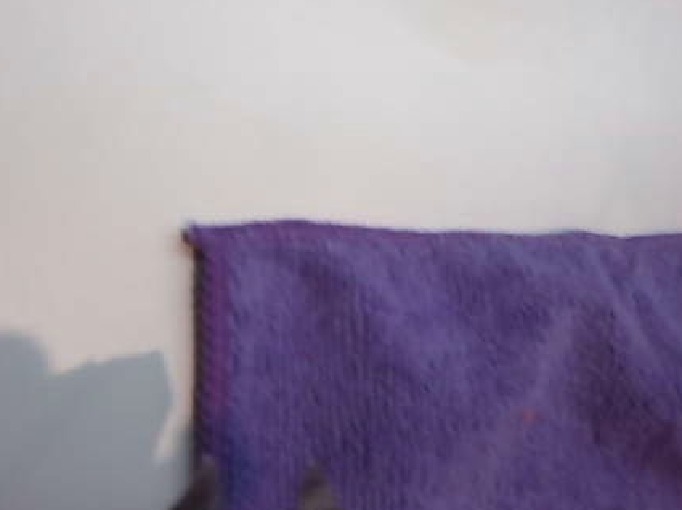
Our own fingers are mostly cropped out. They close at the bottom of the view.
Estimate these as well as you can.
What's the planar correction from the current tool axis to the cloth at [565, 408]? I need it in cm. right: 7.3 centimeters, down: 6.7 centimeters
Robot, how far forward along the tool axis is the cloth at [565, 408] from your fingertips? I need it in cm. approx. 8.4 centimeters
